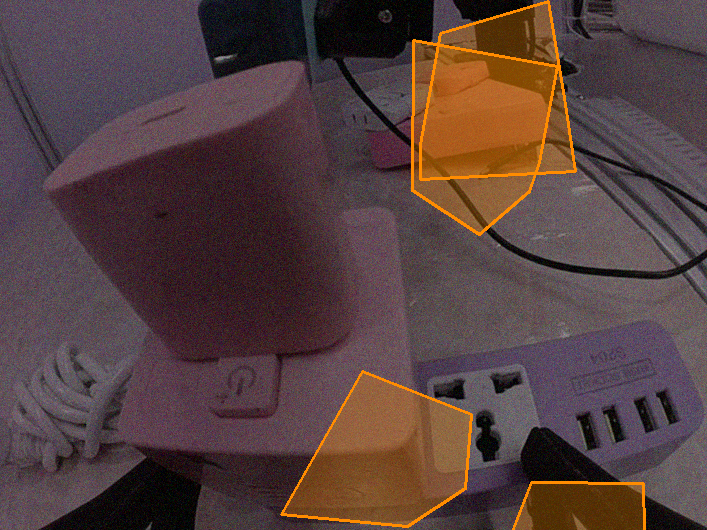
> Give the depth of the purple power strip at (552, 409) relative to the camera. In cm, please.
10.5 centimetres
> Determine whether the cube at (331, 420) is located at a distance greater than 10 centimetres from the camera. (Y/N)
N
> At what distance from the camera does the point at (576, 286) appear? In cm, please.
17.4 centimetres
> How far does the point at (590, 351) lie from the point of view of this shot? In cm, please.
11.5 centimetres
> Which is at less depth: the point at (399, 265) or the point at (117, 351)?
the point at (399, 265)
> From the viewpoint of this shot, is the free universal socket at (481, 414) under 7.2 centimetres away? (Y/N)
N
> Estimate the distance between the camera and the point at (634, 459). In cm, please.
9.0 centimetres
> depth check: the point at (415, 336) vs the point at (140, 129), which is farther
the point at (415, 336)
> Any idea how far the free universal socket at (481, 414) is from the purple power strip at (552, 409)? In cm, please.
2.3 centimetres
